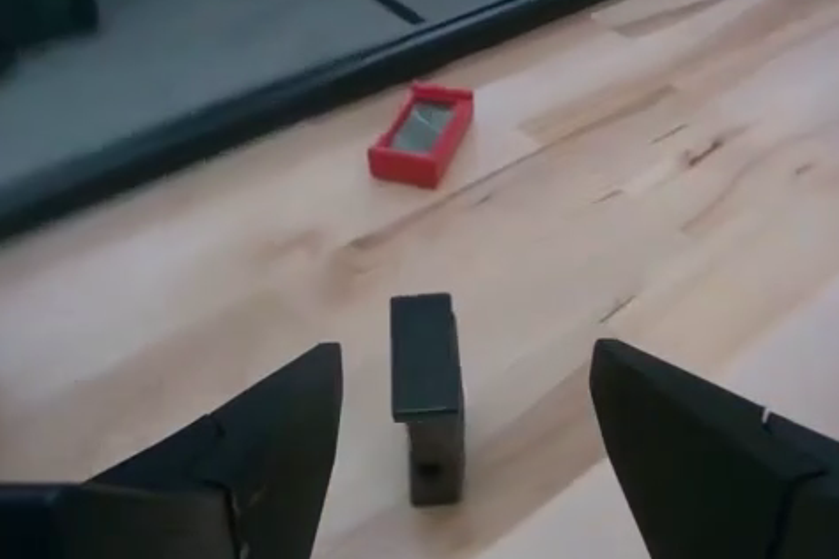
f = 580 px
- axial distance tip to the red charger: 0.182 m
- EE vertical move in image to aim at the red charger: up
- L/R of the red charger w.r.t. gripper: left
